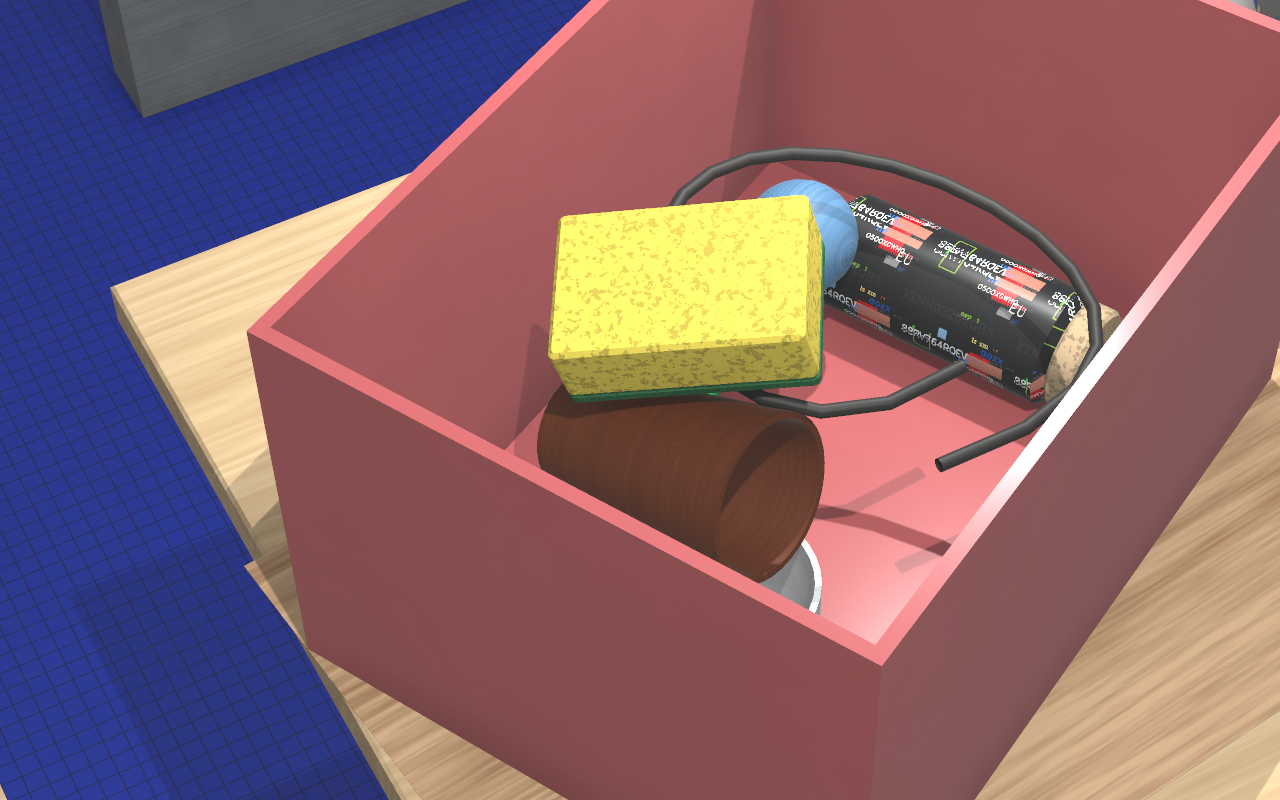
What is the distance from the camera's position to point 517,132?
3.936ft

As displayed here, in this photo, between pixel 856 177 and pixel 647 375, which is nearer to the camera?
pixel 647 375

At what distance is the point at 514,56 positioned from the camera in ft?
8.954

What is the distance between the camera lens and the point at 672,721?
1095 mm

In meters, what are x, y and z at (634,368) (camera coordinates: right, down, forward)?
(-0.002, -0.013, 1.123)

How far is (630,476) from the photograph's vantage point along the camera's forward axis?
3.762 feet

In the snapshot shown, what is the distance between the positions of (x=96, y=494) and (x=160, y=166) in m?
0.413

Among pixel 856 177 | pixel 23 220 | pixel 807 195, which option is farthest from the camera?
pixel 23 220

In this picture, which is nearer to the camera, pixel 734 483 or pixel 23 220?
pixel 734 483

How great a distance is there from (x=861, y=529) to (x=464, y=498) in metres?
0.281

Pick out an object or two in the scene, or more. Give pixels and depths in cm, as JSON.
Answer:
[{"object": "jar", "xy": [964, 302], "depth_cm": 131.6}, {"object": "sponge", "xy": [688, 300], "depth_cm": 111.5}]

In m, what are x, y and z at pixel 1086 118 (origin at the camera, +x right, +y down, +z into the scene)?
(0.216, -0.136, 1.302)

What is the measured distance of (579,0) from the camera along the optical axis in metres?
2.784

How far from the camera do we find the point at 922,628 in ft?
3.283

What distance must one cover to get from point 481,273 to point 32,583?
1181 millimetres

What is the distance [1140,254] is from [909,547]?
196 millimetres

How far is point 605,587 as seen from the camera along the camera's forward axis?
1.056m

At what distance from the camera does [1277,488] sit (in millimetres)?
1308
